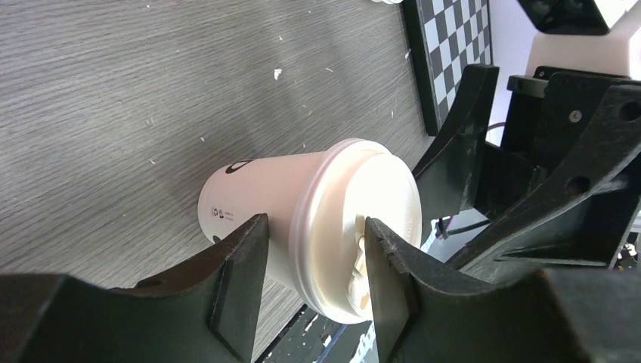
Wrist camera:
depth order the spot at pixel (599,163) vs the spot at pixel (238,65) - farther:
spot at pixel (238,65)
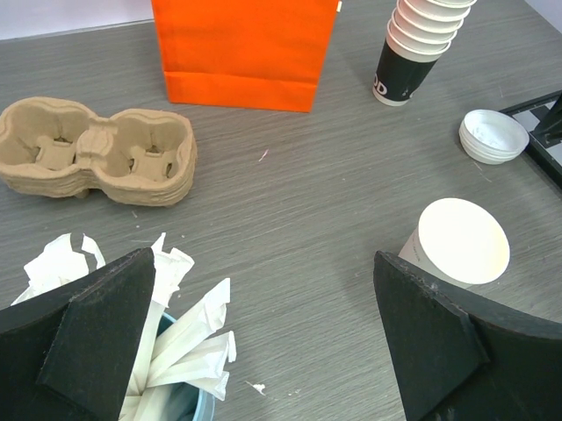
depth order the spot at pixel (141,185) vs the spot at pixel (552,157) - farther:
spot at pixel (552,157)
